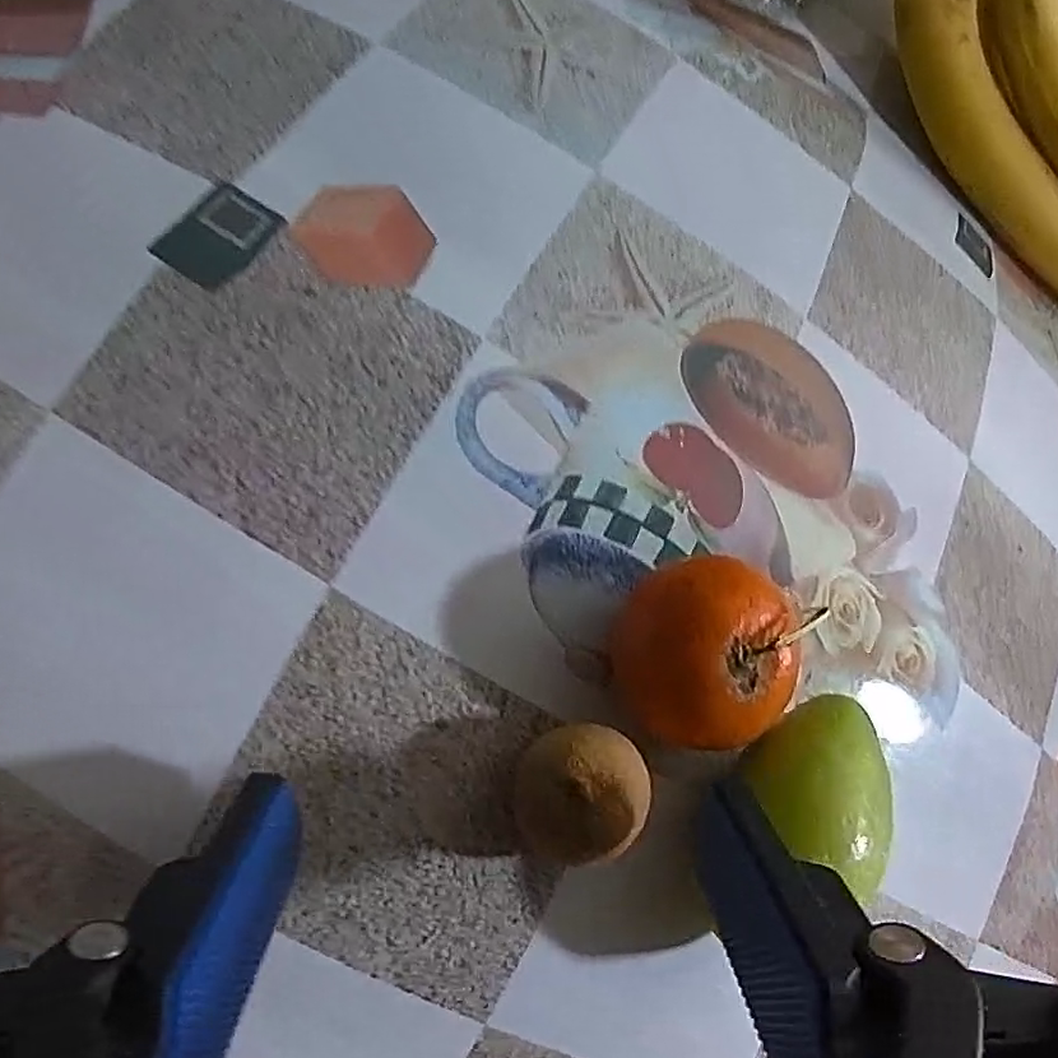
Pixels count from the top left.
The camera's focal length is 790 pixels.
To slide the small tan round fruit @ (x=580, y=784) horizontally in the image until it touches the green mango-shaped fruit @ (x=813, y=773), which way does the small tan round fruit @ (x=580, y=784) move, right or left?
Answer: right
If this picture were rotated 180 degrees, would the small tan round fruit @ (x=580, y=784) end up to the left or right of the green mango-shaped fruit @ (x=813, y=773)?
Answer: right
